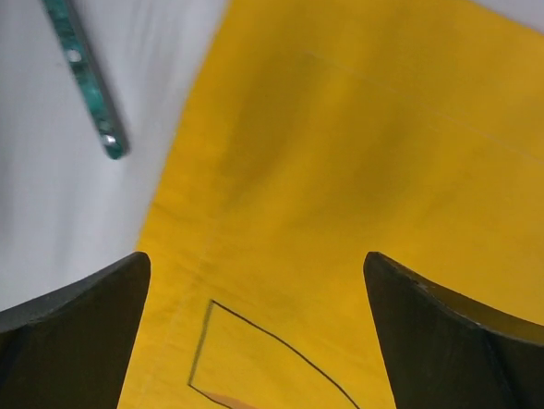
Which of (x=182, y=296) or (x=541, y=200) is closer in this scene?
(x=541, y=200)

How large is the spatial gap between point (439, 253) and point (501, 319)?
0.110 meters

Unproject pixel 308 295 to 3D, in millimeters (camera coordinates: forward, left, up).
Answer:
(214, -22, -54)

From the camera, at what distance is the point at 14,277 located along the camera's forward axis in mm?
268

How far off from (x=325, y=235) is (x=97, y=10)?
165 mm

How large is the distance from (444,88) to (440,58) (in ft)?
0.041

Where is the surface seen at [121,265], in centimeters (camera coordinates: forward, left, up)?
(12.3, 5.2, -2.1)

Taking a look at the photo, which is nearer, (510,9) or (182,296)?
(510,9)

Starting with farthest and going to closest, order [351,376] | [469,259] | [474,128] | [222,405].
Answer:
[222,405]
[351,376]
[469,259]
[474,128]

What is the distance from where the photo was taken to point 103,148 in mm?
208

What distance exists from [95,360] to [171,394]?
0.204m

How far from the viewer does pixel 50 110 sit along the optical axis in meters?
0.209

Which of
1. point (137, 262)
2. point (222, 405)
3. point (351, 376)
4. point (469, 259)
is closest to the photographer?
point (137, 262)

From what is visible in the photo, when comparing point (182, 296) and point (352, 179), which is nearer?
point (352, 179)

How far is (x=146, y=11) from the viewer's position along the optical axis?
0.578ft

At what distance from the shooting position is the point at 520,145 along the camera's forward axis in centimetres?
16.1

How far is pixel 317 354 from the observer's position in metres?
0.228

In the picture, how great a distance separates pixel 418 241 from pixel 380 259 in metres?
0.063

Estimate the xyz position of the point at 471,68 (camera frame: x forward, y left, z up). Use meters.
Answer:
(0.154, -0.085, 0.058)

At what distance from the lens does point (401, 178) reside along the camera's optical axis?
0.581 ft

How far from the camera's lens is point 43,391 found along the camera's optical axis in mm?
77

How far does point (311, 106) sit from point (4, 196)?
21.7 cm

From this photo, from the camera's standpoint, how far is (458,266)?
18.7cm
